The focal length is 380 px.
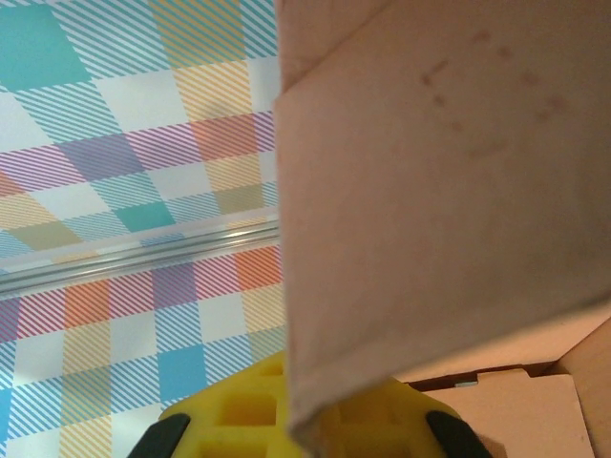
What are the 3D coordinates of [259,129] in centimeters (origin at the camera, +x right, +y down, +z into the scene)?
(-6.1, -14.8, 55.0)

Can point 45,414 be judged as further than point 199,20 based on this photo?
Yes

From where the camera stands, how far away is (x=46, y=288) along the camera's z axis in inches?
30.06

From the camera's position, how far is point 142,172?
1.893ft

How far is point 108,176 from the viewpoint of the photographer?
568 millimetres

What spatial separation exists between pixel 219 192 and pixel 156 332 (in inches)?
12.14

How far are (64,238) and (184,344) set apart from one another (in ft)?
0.978

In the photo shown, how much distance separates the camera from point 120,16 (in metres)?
0.366

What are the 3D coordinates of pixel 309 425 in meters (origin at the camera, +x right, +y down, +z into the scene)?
(0.001, 0.031, 0.060)

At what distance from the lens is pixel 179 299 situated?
76.4 cm

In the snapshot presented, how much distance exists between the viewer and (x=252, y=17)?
39.5cm

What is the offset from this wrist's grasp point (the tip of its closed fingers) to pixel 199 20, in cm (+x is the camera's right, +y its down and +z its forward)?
(-10.7, -25.3, 29.4)

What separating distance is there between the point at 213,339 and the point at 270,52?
0.530 m

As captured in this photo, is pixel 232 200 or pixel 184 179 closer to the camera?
pixel 184 179

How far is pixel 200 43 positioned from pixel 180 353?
1.809ft

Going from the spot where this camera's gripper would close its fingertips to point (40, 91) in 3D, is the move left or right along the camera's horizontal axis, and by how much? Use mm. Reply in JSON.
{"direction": "left", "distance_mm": 294}

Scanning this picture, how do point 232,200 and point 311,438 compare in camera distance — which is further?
point 232,200

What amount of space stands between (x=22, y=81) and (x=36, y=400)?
1.867ft

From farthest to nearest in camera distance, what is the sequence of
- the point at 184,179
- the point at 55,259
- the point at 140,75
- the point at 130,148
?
the point at 55,259 > the point at 184,179 > the point at 130,148 > the point at 140,75

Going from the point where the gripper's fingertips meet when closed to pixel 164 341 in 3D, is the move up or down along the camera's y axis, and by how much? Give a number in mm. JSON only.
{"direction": "down", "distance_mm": 180}

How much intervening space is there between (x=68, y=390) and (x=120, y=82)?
1.875 ft

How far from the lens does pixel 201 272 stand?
791mm

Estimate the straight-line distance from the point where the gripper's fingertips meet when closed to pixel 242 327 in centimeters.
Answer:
67.8

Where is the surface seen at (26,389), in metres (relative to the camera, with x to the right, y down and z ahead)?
(-0.502, 0.292, 0.679)

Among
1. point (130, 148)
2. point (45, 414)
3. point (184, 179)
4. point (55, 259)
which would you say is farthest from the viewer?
point (55, 259)

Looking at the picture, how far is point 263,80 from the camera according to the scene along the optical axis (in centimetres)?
47.3

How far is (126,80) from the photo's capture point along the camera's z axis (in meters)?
0.430
